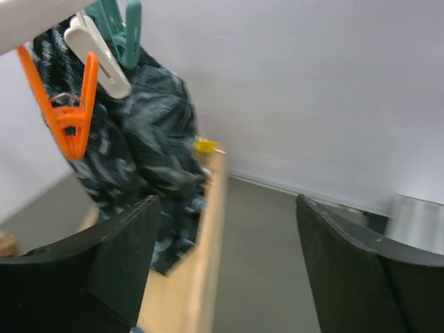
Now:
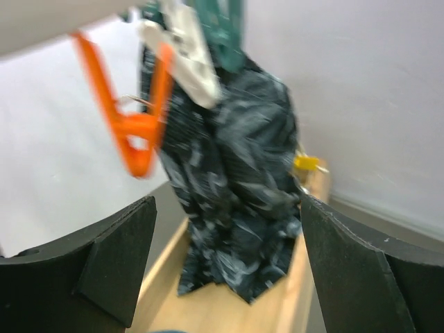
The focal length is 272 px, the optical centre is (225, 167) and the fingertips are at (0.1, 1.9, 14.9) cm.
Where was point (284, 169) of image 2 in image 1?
[186, 152]
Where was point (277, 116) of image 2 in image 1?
[177, 105]
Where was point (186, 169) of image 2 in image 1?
[92, 159]
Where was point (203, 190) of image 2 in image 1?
[113, 177]
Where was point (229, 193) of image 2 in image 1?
[137, 177]
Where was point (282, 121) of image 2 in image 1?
[181, 110]
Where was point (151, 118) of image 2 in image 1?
[79, 109]
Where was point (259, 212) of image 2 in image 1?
[166, 193]
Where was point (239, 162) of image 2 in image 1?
[146, 148]
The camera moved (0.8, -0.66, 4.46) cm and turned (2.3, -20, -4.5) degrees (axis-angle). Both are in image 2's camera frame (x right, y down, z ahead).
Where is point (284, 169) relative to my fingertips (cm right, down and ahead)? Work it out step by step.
Match in image 1: (186, 152)
Lens distortion: small
Corrected for the turn = (186, 152) rotated by (-2.3, 20, 4.5) degrees = (283, 164)
Shift in y = 164 - 169 = -5 px, too small to triangulate
Estimated depth: about 31.0 cm
Right of the camera = (x - centre x) * depth / focal length = (284 - 225) * 31.0 / 272 = 6.7 cm
Down from the camera = (y - centre y) * depth / focal length = (169 - 167) * 31.0 / 272 = 0.2 cm
From the fingertips = (right, down, depth) - fingertips = (6.7, 0.2, 31.0) - (0.1, 1.9, 14.9) = (6.6, -1.7, 16.1) cm
Between the fingers? no
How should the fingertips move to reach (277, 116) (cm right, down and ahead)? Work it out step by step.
Match in image 1: (177, 105)
Lens distortion: small
Corrected for the turn = (177, 105) rotated by (-2.3, 20, 4.5) degrees = (277, 117)
Shift in y = 117 - 116 = 1 px, too small to triangulate
Estimated depth: about 27.3 cm
Right of the camera = (x - centre x) * depth / focal length = (277 - 225) * 27.3 / 272 = 5.2 cm
Down from the camera = (y - centre y) * depth / focal length = (116 - 167) * 27.3 / 272 = -5.1 cm
From the fingertips = (right, down, depth) - fingertips = (5.2, -5.1, 27.3) - (0.1, 1.9, 14.9) = (5.1, -7.0, 12.4) cm
Between the fingers? no
